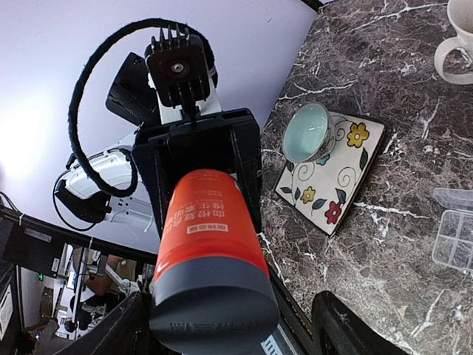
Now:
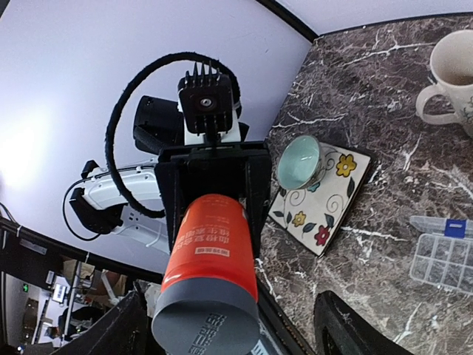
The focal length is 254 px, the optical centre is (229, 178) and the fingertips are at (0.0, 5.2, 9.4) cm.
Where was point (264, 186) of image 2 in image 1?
[254, 153]
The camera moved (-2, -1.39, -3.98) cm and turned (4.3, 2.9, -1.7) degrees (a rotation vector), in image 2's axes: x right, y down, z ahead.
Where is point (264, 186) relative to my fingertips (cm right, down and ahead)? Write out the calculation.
In image 1: (254, 153)
Lens distortion: small
With the camera's turn undone = (254, 153) rotated by (-4.3, -2.9, 1.7) degrees = (241, 173)
Parallax in x = 241 - 264 = -23 px
Pixels from centre = 241 - 229 = 12 px
Depth = (focal length · move right - pixels from centre · move ahead) / parallax = (254 · (-2) - 12 · (-3.98)) / (-23) = (-508 - (-47.76)) / (-23) = -460.24 / (-23) = 20.0 cm
Right of the camera = (x - centre x) · depth / focal length = (264 - 229) · 20.0 / 254 = 2.8 cm
Down from the camera = (y - centre y) · depth / focal length = (186 - 178) · 20.0 / 254 = 0.6 cm
From the fingertips = (right, down, depth) - fingertips = (2.8, 0.6, 20.0) - (0.0, 5.2, 9.4) = (2.8, -4.6, 10.6) cm
Between the fingers? no
